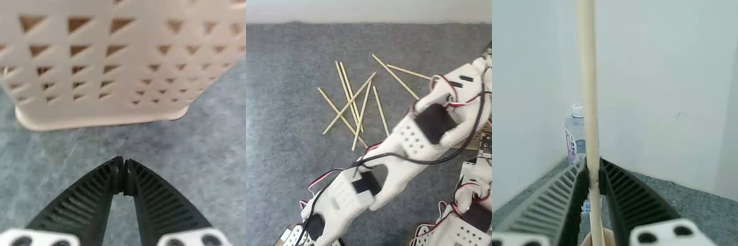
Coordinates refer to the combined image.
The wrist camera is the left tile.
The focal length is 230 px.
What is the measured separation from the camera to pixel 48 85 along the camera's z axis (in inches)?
5.16

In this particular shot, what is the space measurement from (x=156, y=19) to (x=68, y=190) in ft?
0.259

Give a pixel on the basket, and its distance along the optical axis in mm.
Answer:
(103, 61), 112 mm

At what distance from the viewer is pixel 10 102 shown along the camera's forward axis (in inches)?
7.28

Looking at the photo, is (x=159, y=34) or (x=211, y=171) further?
(x=211, y=171)

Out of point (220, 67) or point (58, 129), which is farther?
point (58, 129)

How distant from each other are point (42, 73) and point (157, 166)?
0.359 feet

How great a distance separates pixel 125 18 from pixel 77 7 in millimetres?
18

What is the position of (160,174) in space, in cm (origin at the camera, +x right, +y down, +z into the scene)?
(2.9, 4.1, 18.0)

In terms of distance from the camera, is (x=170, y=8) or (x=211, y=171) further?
(x=211, y=171)

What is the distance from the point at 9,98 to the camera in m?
0.186

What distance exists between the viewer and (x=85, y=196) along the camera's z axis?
0.099 meters

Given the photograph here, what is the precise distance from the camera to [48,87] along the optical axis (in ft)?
0.428

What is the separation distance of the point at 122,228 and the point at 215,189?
79mm

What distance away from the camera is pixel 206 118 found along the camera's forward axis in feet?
0.662

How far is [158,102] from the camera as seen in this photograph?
16.7 centimetres

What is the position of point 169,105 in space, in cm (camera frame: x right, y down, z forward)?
(3.5, -1.4, 17.4)

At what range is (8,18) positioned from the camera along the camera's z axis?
0.084m
